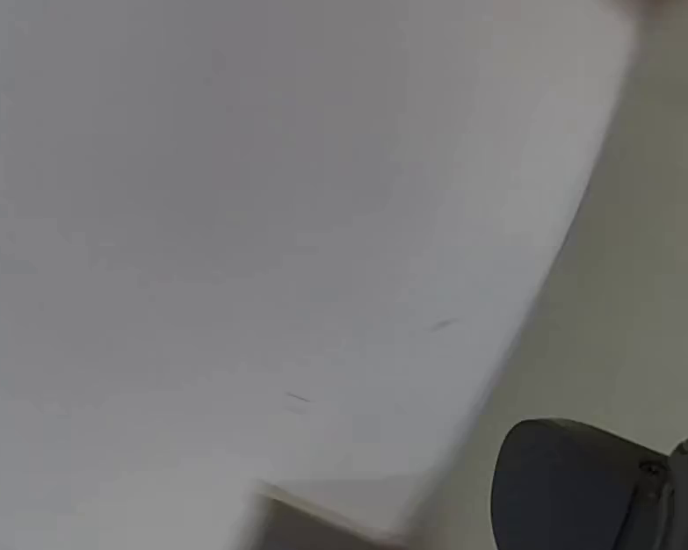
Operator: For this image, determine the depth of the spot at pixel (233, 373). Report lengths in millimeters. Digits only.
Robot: 1242
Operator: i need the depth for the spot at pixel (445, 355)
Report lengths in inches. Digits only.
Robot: 45.8
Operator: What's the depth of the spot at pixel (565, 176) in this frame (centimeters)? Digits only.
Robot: 103.5
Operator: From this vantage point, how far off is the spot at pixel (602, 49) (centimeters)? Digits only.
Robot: 95.7
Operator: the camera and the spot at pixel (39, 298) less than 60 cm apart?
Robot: no
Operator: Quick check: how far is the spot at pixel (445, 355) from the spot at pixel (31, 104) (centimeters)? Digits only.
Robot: 127.0
